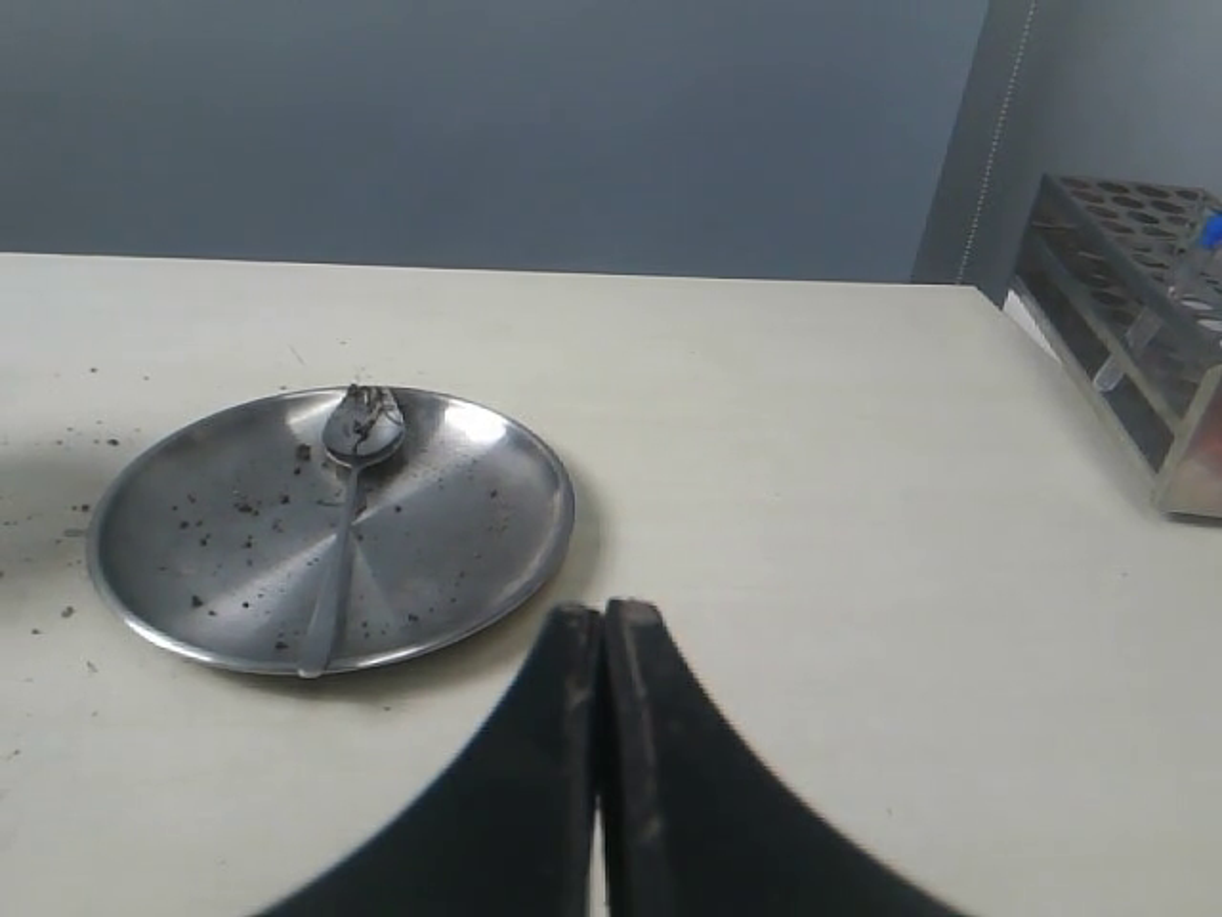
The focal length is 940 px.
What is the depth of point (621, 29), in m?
0.895
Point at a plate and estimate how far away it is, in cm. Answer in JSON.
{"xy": [459, 528], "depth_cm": 42.6}
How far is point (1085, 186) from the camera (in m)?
0.642
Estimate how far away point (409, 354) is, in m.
0.566
